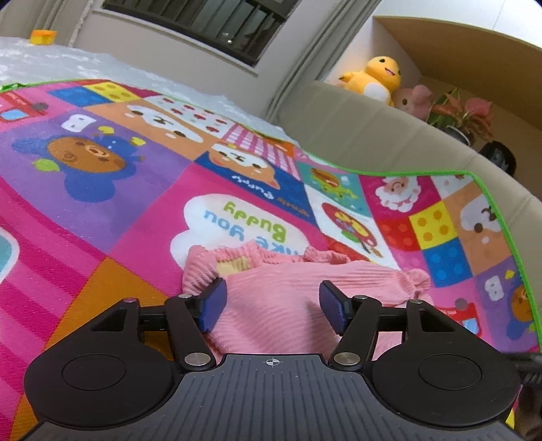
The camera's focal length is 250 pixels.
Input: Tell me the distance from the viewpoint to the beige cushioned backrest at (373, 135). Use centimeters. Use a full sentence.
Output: In this image, the depth of the beige cushioned backrest at (373, 135) is roughly 73.8cm.
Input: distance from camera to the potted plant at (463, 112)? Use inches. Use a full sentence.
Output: The potted plant at (463, 112) appears at a camera distance of 24.2in.
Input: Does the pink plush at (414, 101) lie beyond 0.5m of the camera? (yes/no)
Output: Yes.
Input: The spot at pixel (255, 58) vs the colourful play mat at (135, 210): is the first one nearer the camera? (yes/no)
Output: No.
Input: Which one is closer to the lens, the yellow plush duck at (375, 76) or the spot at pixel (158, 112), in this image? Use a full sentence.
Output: Of the two, the yellow plush duck at (375, 76) and the spot at pixel (158, 112), the one nearest the camera is the spot at pixel (158, 112).
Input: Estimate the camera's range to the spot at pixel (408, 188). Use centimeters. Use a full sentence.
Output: Seen from the camera, the spot at pixel (408, 188) lies at a depth of 58.1cm.
